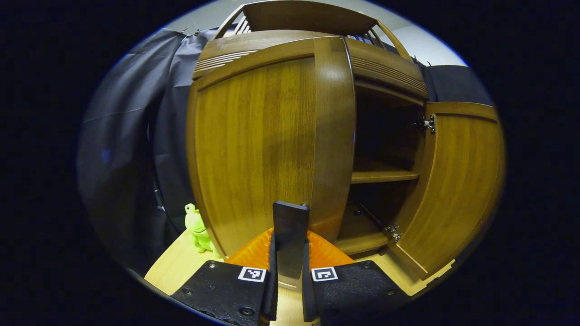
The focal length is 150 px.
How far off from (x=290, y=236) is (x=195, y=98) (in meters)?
0.26

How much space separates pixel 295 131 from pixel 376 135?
1.558 feet

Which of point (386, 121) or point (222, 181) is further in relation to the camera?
point (386, 121)

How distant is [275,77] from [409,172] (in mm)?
389

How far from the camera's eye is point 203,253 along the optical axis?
36.9 centimetres

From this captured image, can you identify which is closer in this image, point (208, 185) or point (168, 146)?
point (208, 185)

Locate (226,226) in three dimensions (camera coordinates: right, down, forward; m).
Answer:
(-0.119, 0.131, 0.228)

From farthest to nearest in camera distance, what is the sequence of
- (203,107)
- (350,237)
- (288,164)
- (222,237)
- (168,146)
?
(168,146) → (350,237) → (222,237) → (203,107) → (288,164)

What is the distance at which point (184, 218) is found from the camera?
56.0cm

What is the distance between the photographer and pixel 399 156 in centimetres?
34.7

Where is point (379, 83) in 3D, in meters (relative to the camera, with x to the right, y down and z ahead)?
(0.174, -0.178, 0.204)

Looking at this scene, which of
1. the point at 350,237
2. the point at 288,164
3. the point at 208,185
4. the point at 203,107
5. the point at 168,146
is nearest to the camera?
the point at 288,164

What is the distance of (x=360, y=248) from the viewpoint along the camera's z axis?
13.36 inches

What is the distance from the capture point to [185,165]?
548 mm

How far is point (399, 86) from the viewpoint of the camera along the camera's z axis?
19.7cm

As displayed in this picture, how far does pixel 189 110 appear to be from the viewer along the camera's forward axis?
7.53 inches

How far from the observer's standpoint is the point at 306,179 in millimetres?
139

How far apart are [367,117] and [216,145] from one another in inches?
20.86

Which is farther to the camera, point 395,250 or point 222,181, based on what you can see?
point 395,250

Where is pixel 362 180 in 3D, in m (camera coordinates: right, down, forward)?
(0.142, 0.037, 0.260)

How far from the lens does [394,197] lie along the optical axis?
366mm

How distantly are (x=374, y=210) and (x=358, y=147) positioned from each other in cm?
29.7

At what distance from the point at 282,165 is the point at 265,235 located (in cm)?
8.0
